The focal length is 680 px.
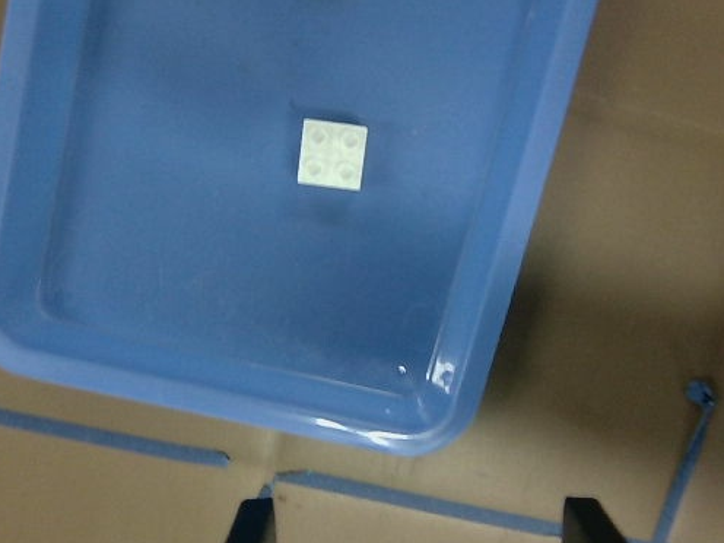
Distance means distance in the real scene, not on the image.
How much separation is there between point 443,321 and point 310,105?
0.14 m

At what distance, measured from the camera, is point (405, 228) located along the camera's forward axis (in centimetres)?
37.4

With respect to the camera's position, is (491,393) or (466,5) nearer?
(466,5)

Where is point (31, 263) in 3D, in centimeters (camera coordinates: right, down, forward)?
(-17.3, -0.4, 35.7)

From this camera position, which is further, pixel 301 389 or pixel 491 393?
pixel 491 393

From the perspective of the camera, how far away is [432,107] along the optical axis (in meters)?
0.36

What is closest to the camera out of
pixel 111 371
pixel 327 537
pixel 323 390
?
pixel 111 371

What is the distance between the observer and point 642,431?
1.314 ft

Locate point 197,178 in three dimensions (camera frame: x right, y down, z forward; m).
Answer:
(-0.088, -0.050, 0.365)

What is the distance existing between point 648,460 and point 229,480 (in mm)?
251

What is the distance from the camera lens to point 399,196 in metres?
0.37

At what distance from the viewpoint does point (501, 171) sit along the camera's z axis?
36.1cm

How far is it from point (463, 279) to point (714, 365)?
16.2 centimetres

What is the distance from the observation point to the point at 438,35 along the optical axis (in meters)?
0.36

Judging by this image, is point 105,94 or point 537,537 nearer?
point 105,94

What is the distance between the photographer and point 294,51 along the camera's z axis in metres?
0.36

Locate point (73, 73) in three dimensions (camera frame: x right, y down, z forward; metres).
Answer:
(-0.147, -0.101, 0.348)

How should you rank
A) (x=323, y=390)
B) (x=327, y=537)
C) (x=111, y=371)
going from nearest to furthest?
(x=111, y=371) → (x=323, y=390) → (x=327, y=537)

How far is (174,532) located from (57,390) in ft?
0.35

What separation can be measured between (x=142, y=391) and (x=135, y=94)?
0.16 m

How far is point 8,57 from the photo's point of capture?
1.054ft

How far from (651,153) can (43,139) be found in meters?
0.32

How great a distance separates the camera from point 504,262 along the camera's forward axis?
35.2 cm
